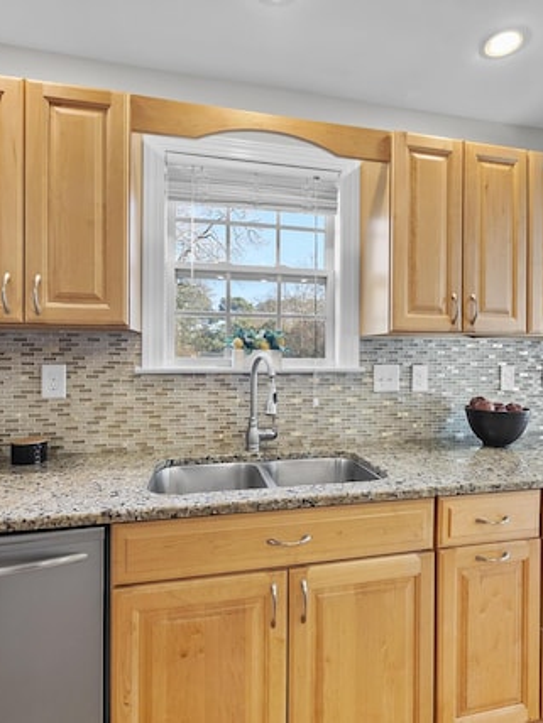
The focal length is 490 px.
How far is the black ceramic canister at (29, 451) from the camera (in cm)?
180.1
